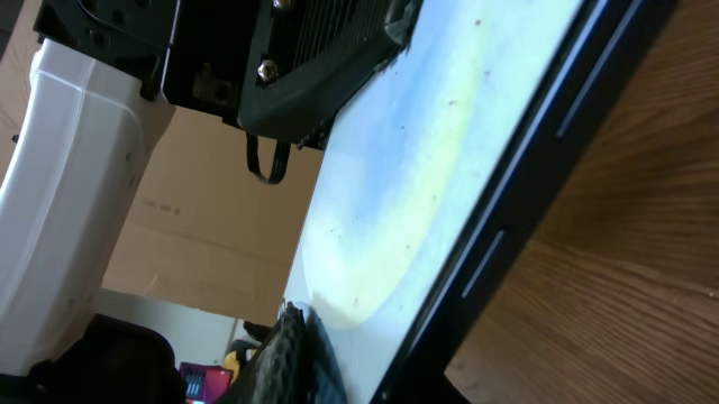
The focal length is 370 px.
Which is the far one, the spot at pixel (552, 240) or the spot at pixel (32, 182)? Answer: The spot at pixel (552, 240) is the more distant one.
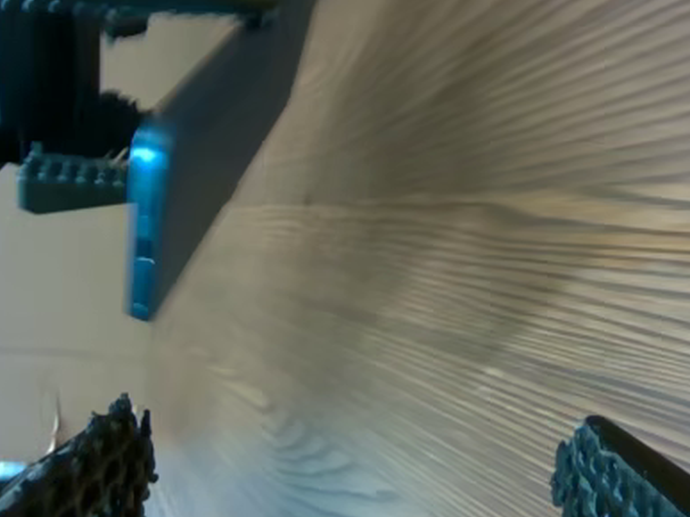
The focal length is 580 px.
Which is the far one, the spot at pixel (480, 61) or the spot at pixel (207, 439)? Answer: The spot at pixel (207, 439) is the more distant one.
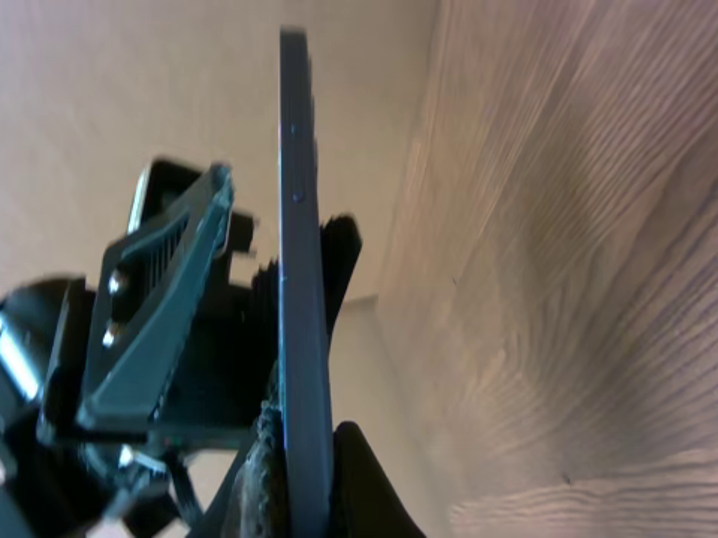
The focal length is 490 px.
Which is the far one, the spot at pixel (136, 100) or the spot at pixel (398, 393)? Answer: The spot at pixel (398, 393) is the more distant one.
